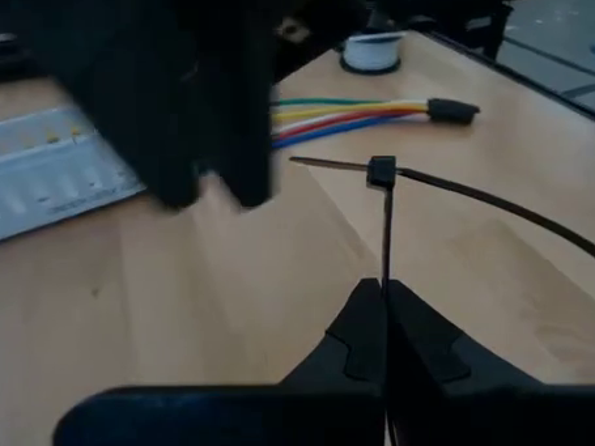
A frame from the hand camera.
distance between point (284,135) and point (585,149) (centimetres): 24
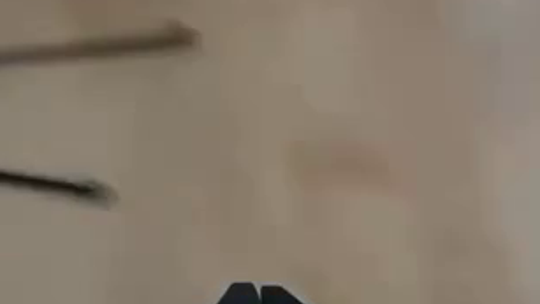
distance between point (521,129) and point (254,152) (centimetres): 13
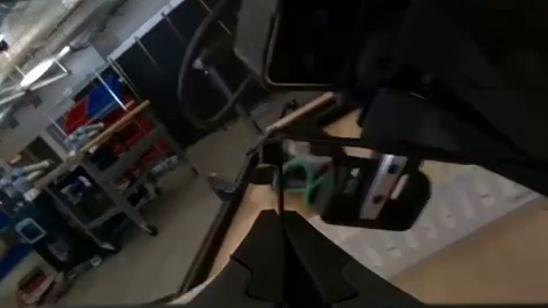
distance between point (40,192) and point (523,164) (centimetres): 377
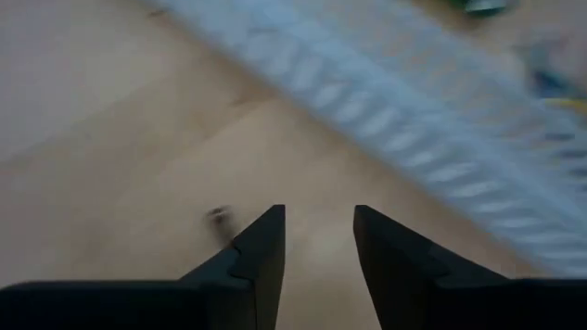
distance between point (545,264) and point (179,230) (centimetres): 19
